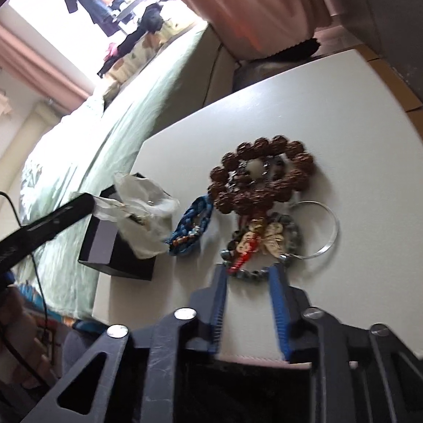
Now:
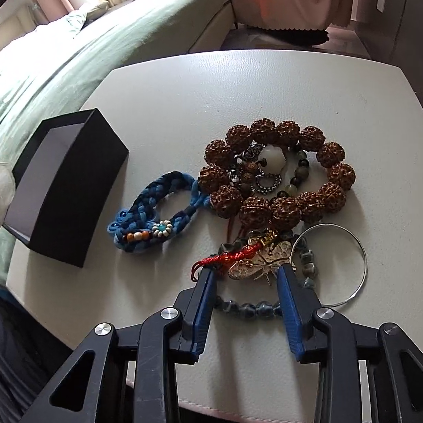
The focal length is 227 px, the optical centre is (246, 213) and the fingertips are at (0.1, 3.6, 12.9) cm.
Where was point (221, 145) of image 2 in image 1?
[217, 169]
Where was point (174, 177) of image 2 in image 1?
[199, 201]
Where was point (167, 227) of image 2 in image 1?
[197, 229]
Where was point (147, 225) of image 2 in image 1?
[186, 234]
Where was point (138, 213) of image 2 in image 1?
[181, 230]
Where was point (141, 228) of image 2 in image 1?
[182, 236]
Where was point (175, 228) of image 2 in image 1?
[202, 228]
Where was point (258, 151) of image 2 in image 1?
[245, 165]
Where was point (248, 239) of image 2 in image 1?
[250, 226]
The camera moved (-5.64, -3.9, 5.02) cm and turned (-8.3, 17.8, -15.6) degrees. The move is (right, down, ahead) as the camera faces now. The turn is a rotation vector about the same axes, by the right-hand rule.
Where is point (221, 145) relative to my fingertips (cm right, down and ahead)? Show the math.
In image 1: (217, 169)
Lens distortion: small
Without the rotation = (217, 169) rotated by (8.3, -17.8, 15.6) degrees = (158, 111)
Shift in x = 158 - 221 = -63 px
Pixels from centre = 158 - 246 = -88 px
Depth = (focal length * move right - pixels from centre * move ahead) / shift = (227 * (-5.64) - (-88) * 5.02) / (-63) = (-1280.28 - (-441.76)) / (-63) = -838.52 / (-63) = 13.3 cm
Right of the camera ≈ -1.6 cm
Down from the camera ≈ -4.2 cm
Offset = (right, down, depth) - fingertips = (-1.6, -4.2, 13.3) - (0.1, 3.6, 12.9) = (-1.7, -7.8, 0.4) cm
Between the fingers? no
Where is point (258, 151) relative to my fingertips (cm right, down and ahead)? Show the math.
In image 1: (245, 165)
Lens distortion: small
Without the rotation = (245, 165) rotated by (8.3, -17.8, 15.6) degrees = (190, 118)
Shift in x = 190 - 258 = -68 px
Pixels from centre = 190 - 246 = -56 px
Depth = (focal length * move right - pixels from centre * move ahead) / shift = (227 * (-5.64) - (-56) * 5.02) / (-68) = (-1280.28 - (-281.12)) / (-68) = -999.16 / (-68) = 14.7 cm
Right of the camera ≈ 0.8 cm
Down from the camera ≈ -4.2 cm
Offset = (right, down, depth) - fingertips = (0.8, -4.2, 14.7) - (0.1, 3.6, 12.9) = (0.7, -7.8, 1.8) cm
Between the fingers? no
